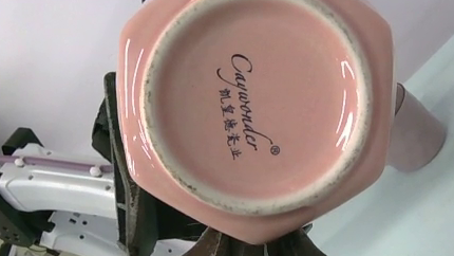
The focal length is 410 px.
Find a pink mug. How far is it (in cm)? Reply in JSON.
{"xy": [260, 95], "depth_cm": 8.8}
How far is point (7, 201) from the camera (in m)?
0.456
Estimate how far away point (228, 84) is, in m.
0.088
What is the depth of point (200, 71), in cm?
8.7
